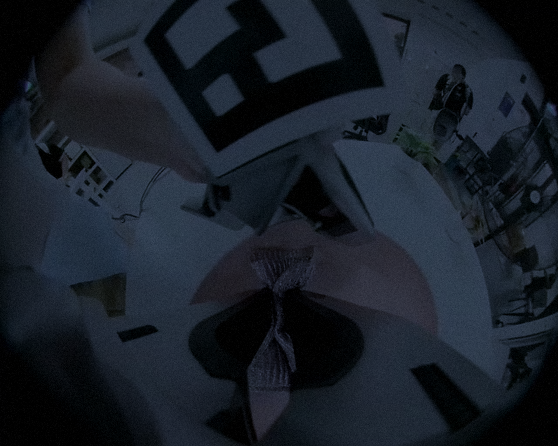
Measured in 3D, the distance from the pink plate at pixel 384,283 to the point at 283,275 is 125 mm.
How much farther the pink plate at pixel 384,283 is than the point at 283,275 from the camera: 30 mm.
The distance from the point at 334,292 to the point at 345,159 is 242 mm.
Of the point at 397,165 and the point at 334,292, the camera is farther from the point at 397,165.
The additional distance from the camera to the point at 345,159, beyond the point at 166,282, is 116 mm.
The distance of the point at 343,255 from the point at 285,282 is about 81 mm.
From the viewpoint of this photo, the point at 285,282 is 87 mm away.
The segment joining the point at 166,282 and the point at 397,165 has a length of 465 mm.
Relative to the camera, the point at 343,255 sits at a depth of 133 mm.
